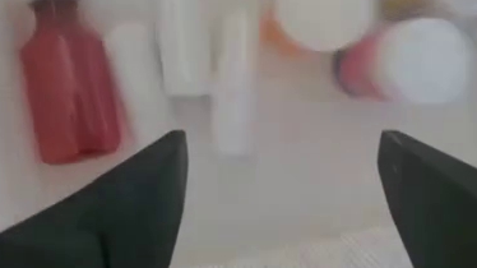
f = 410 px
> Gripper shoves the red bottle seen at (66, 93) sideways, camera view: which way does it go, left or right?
Left
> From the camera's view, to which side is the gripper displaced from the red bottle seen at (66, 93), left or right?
Right
